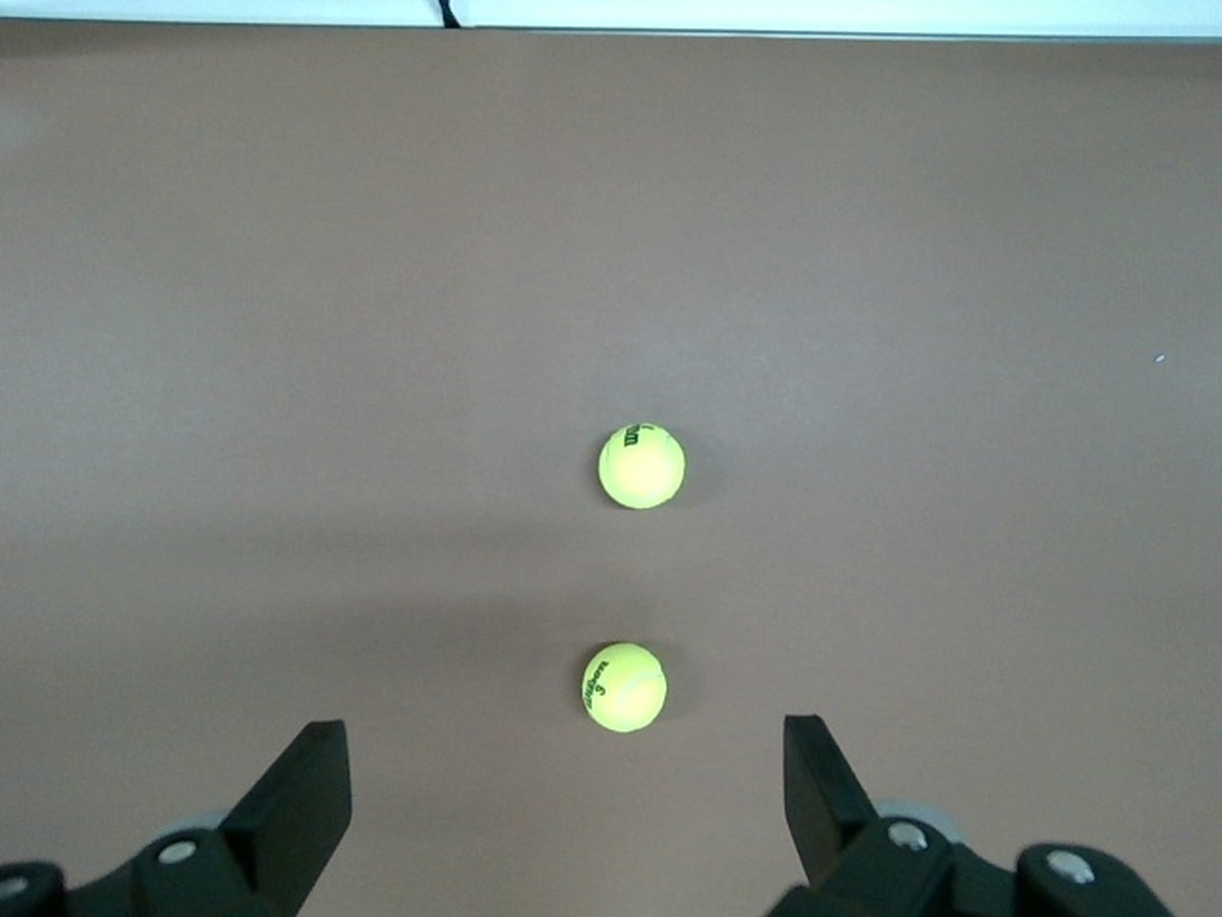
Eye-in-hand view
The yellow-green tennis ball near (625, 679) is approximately 0.064 m in width.
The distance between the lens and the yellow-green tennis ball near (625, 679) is 0.570 m.
